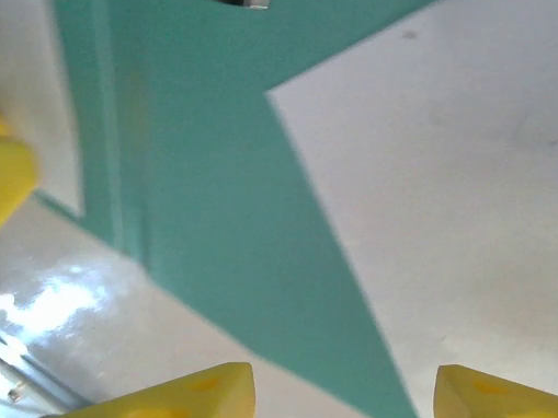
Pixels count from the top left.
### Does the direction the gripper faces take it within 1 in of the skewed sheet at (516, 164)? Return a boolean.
false

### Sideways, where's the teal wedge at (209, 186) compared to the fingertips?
left: 1.6 in

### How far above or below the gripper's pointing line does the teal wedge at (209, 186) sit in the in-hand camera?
up: 1.0 in

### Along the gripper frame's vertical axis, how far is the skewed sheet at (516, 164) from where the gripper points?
up: 1.8 in

